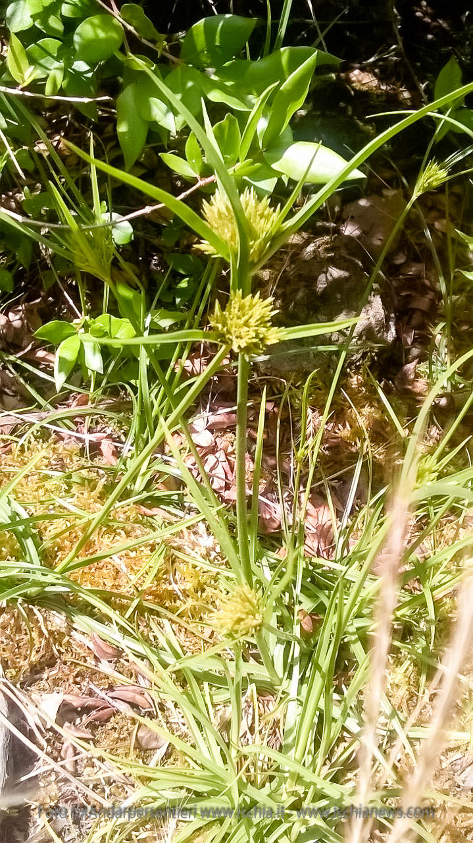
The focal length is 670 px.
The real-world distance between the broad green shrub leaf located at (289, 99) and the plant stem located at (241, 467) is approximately 16.3 cm.
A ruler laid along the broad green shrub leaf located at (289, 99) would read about 4.8 cm.
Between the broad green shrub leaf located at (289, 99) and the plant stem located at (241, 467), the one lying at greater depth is the broad green shrub leaf.
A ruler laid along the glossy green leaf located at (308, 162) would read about 4.4 cm.
